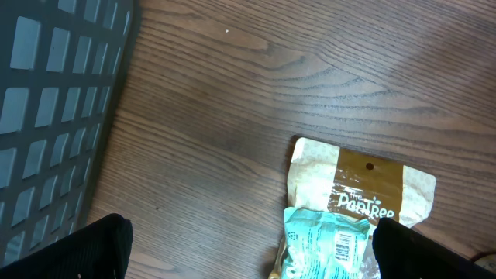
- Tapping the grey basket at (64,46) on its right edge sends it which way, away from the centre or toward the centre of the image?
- Away from the centre
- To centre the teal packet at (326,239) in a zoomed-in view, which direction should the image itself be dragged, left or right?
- Left
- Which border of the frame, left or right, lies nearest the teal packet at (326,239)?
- Right
